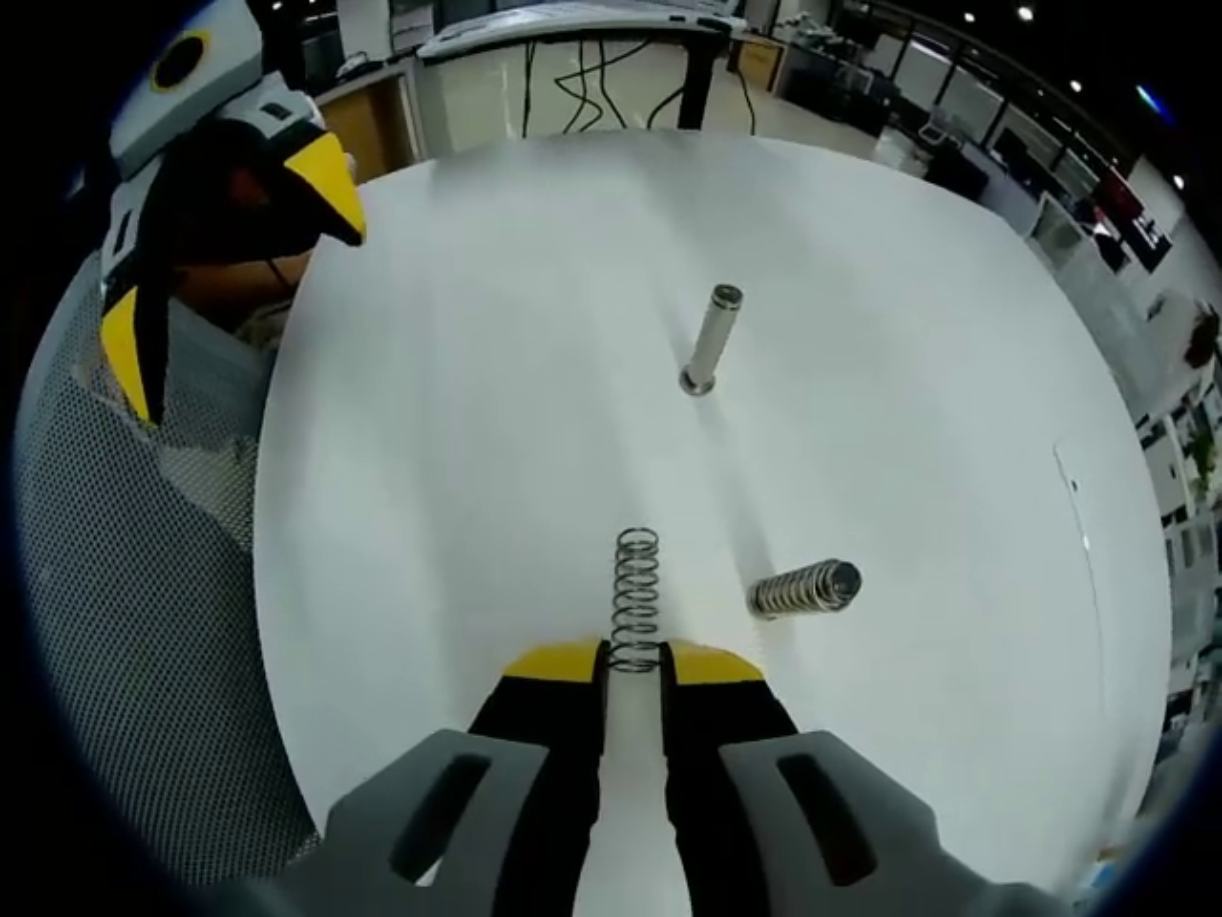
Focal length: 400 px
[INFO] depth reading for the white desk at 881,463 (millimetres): 181
